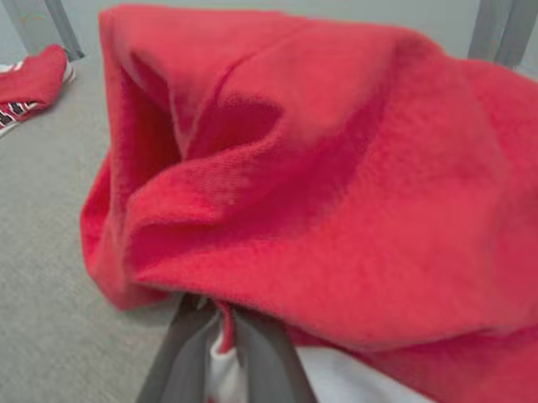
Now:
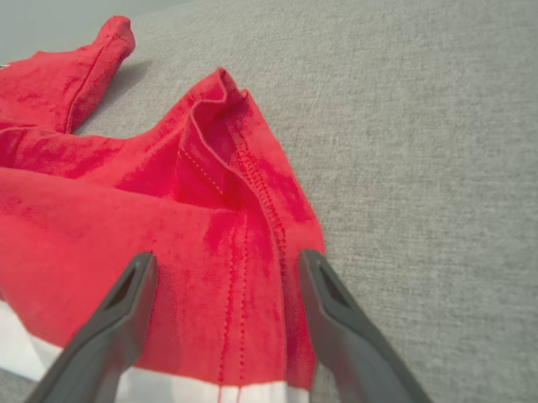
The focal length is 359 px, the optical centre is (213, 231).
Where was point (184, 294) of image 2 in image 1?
out of view
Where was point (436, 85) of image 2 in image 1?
out of view
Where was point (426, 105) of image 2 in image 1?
out of view
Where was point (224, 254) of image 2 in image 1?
out of view
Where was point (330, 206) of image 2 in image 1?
out of view
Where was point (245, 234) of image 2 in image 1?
out of view
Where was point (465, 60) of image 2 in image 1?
out of view
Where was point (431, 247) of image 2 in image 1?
out of view
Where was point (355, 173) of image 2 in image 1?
out of view
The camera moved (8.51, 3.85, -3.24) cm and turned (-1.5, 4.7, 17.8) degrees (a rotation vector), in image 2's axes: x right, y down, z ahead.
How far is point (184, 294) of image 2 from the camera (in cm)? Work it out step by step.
In image 1: out of view, so can't triangulate
Estimated depth ≈ 11.3 cm
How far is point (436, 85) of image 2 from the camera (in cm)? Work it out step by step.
In image 1: out of view, so can't triangulate
Estimated depth ≈ 13.9 cm
